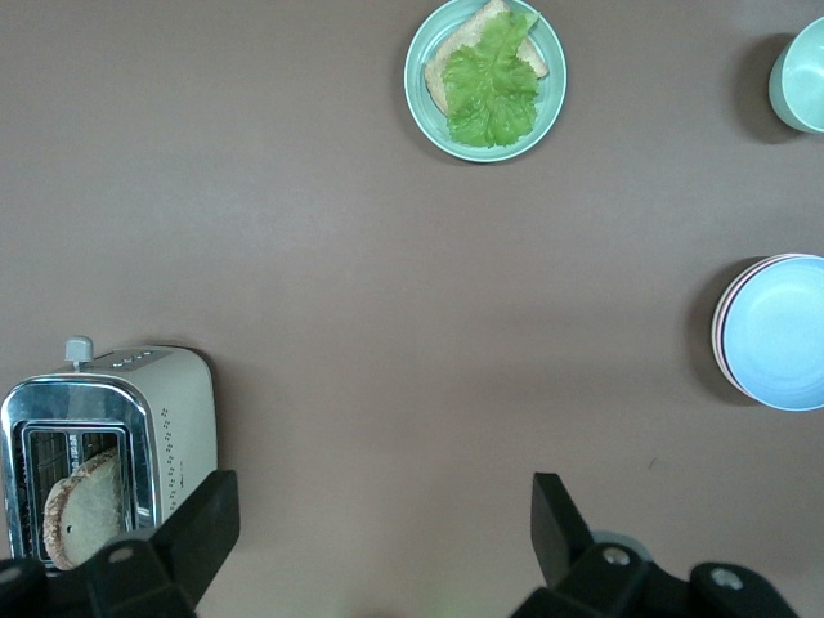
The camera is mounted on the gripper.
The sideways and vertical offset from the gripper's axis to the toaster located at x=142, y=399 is 26.6 centimetres left and 5.3 centimetres down.
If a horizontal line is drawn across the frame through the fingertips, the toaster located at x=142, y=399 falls above it.
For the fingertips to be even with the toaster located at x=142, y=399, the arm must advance 33.1 centimetres.
